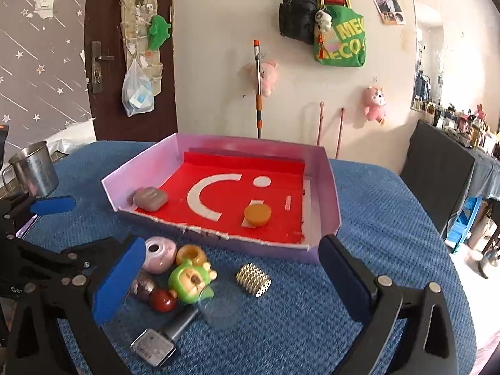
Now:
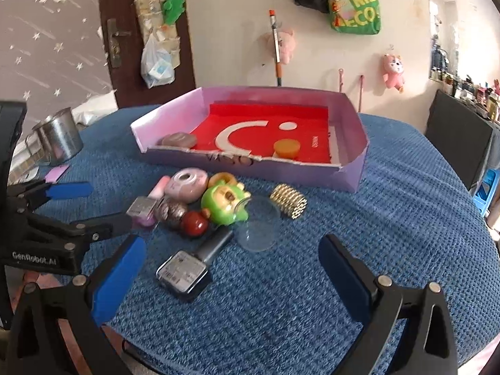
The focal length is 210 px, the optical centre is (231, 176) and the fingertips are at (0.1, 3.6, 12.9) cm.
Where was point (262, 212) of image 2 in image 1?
[227, 291]
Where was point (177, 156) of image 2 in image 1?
[147, 221]
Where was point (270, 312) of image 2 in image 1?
out of view
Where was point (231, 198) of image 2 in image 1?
[197, 281]
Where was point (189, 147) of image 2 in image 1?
[159, 209]
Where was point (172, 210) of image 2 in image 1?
[142, 285]
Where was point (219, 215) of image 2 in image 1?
[185, 297]
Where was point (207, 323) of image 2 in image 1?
out of view
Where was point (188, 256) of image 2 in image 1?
[157, 335]
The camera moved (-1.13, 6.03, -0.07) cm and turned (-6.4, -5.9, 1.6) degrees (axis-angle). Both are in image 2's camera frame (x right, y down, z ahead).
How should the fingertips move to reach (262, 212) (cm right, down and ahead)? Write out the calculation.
Match in image 1: (227, 291)
Lens distortion: too large to triangulate
Depth by eye ≈ 21.6 cm
Right of the camera = (x - centre x) · depth / focal length = (262 - 231) · 21.6 / 210 = 3.2 cm
Down from the camera = (y - centre y) · depth / focal length = (212 - 176) · 21.6 / 210 = 3.7 cm
Offset = (right, down, depth) - fingertips = (3.2, 3.7, 21.6) - (0.1, 3.6, 12.9) = (3.1, 0.1, 8.7) cm
Between the fingers? no
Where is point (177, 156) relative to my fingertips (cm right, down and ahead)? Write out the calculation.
Match in image 1: (147, 221)
Lens distortion: too large to triangulate
Depth by eye ≈ 27.5 cm
Right of the camera ≈ -7.2 cm
Down from the camera ≈ -2.7 cm
Offset = (right, down, depth) - fingertips = (-7.2, -2.7, 27.5) - (0.1, 3.6, 12.9) = (-7.3, -6.3, 14.6) cm
Between the fingers? no
